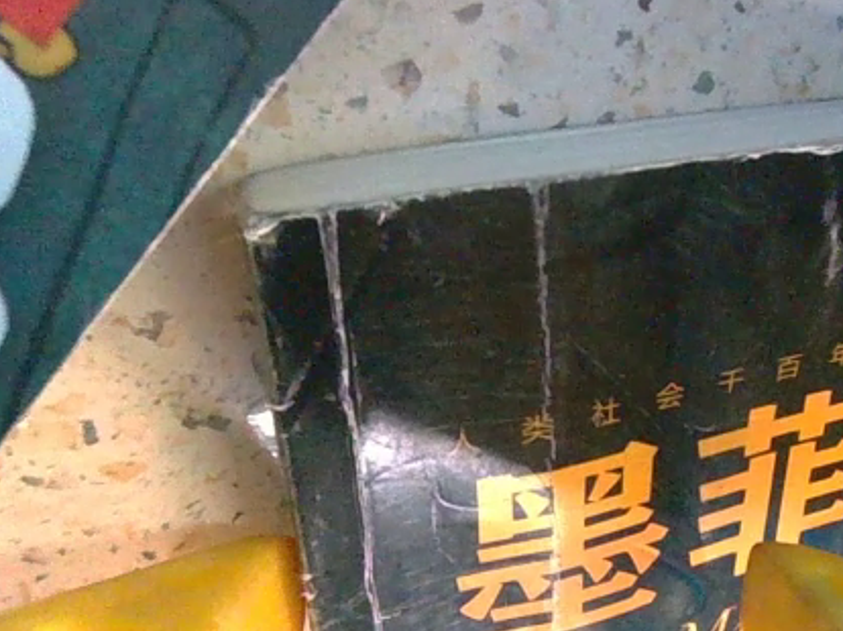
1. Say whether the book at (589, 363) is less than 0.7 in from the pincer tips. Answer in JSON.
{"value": false}
